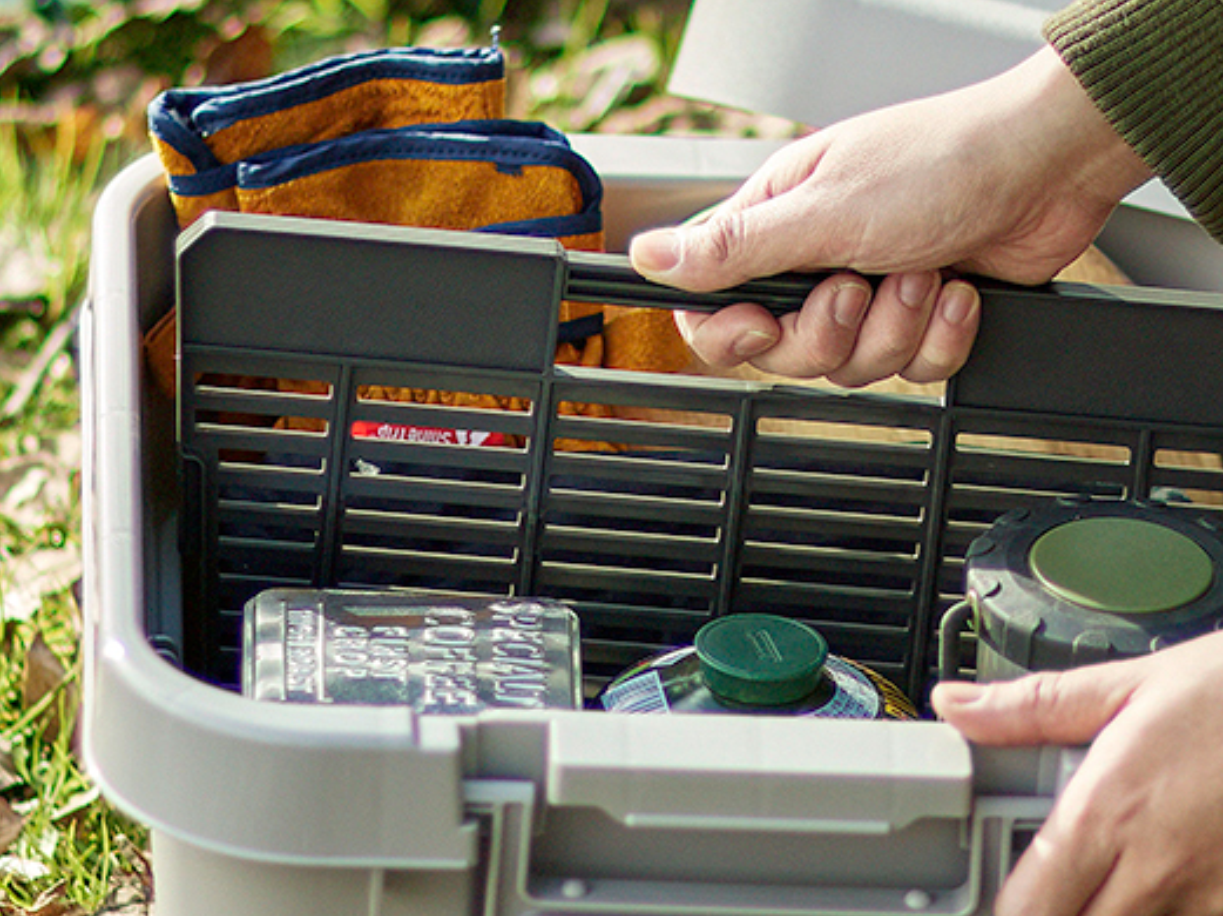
<question>How far from the camera would you say the ribbed cuff at pixel [1207, 99] is? In cm, please.</question>
<answer>112.3</answer>
<question>depth from camera for the plastic storage container at pixel [609, 832]
In cm, please.</question>
<answer>101.2</answer>
<question>What's the z-distance of the green canister at pixel [1102, 583] from the camera? In cm, please.</question>
<answer>106.1</answer>
<question>How far into the scene is the black plastic divider panel at pixel [674, 442], counting from the camera? In cm, please.</question>
<answer>117.3</answer>
